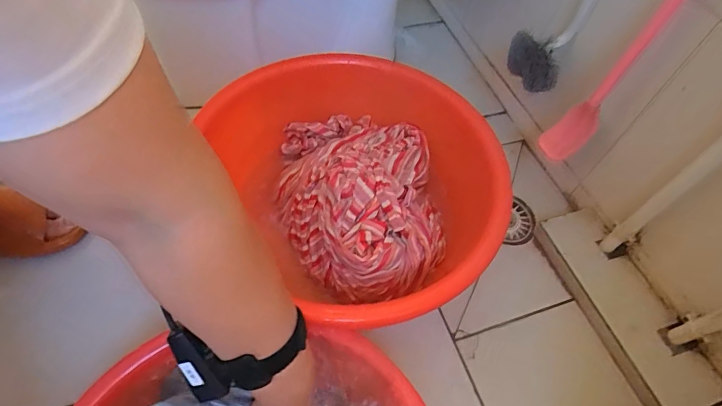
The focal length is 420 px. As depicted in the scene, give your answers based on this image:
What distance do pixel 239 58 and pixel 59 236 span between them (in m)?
0.44

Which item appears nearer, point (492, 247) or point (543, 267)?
point (492, 247)

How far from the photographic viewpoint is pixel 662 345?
0.57 m

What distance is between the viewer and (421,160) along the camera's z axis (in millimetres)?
649

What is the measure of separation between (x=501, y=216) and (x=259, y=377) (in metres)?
0.36

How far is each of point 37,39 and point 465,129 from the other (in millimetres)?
545

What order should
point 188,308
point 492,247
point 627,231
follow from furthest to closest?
point 627,231 > point 492,247 > point 188,308

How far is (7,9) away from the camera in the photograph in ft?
0.48

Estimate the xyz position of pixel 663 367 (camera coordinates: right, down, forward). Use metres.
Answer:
(0.401, 0.219, 0.556)

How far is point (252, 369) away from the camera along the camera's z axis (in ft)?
1.05

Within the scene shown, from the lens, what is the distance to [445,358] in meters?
0.56

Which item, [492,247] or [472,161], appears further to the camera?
[472,161]

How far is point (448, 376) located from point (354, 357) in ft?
0.59

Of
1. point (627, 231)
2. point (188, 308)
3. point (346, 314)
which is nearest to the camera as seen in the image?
point (188, 308)

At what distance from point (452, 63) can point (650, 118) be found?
0.41m

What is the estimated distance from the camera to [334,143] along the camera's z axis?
63.7 cm

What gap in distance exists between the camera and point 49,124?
0.17 meters

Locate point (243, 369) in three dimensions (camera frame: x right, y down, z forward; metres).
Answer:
(-0.090, 0.128, 0.321)

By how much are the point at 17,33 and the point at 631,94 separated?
674 millimetres

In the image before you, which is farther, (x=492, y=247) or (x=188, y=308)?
(x=492, y=247)

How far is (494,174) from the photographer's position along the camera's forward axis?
58.0 centimetres

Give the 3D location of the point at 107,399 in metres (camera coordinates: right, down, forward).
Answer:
(-0.246, 0.191, 0.407)

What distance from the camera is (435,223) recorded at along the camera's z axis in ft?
2.04
